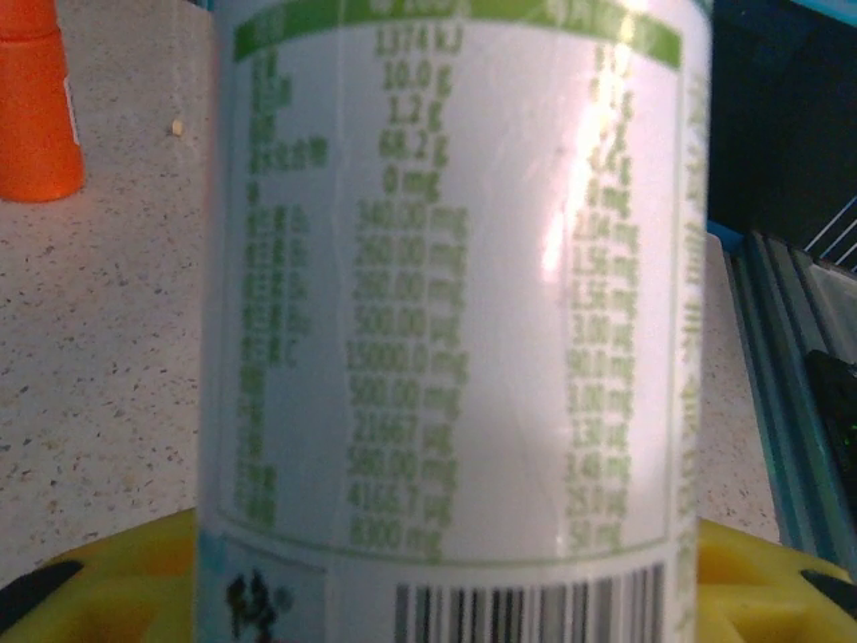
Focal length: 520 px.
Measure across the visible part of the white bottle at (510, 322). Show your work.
Actual size ≈ 4.9 cm
Edge pixels: (205, 314), (701, 328)
Size in pixels = √((701 - 205)² + (328 - 314)²) = 496 px
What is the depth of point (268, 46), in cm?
4.7
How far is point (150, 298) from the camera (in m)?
0.270
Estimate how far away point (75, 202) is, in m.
0.305
